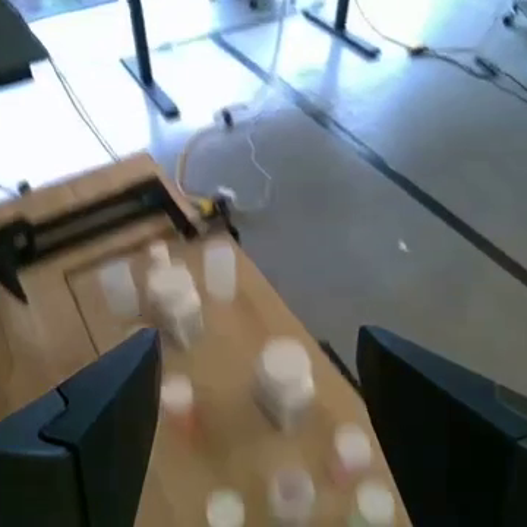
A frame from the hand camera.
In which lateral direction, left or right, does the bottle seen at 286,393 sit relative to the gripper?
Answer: Hmm, right.
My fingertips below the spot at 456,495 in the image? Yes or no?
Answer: No.
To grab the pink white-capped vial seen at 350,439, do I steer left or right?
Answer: Easy: right.
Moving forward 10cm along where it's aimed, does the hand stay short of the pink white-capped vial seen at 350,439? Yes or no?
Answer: Yes.
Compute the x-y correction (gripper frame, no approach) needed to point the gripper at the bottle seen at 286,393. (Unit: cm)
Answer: Aligning the claw with the bottle seen at 286,393 in the gripper's frame takes 4.0cm to the right and 17.0cm down.
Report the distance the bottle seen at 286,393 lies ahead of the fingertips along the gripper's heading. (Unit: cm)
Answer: That'd be 21.7cm.
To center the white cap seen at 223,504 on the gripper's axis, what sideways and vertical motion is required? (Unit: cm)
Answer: Move the gripper 0.9cm to the left and 21.8cm down.
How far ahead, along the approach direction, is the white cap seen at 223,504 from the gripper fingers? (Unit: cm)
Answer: 15.5cm.
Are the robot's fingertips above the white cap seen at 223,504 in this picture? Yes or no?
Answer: Yes.
